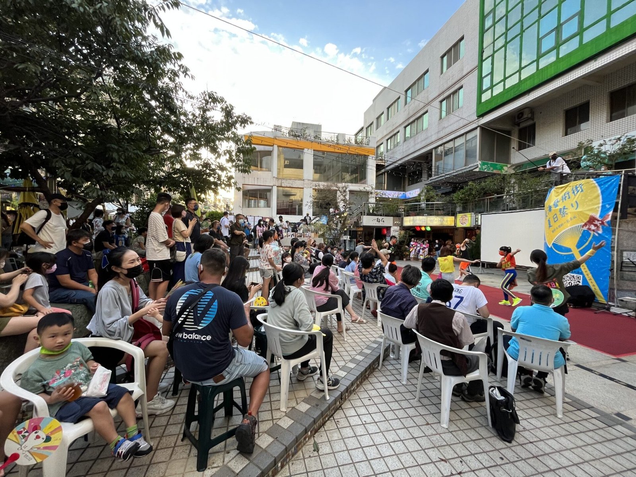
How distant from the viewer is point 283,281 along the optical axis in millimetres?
2928

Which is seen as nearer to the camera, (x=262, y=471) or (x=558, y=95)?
(x=262, y=471)

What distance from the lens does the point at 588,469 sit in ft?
7.19

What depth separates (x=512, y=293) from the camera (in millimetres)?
8328

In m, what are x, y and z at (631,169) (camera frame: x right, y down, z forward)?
(8.00, -1.75, 7.05)

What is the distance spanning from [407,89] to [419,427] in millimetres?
31680

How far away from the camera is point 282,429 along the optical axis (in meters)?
2.34

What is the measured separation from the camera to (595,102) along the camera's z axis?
1355 centimetres

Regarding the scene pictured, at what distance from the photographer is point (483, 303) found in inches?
139

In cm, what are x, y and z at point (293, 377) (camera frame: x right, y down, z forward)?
(-29, 167, 330)

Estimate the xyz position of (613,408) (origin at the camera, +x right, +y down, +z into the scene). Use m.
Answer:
(3.20, 1.84, 2.99)

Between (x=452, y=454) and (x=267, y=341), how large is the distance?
6.17 ft

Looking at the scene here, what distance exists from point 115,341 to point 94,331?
0.94 feet

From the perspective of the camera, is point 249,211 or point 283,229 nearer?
point 283,229

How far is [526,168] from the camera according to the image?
57.4 ft

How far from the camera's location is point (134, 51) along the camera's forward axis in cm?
516

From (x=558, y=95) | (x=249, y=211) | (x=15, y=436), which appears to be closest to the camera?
(x=15, y=436)

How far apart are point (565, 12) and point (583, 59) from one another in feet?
8.64

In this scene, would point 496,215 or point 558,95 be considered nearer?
point 496,215

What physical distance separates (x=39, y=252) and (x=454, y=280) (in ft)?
22.7

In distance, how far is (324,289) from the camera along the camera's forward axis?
4.73m

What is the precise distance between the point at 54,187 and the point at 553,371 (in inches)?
581

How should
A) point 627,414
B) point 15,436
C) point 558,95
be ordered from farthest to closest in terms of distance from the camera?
point 558,95
point 627,414
point 15,436
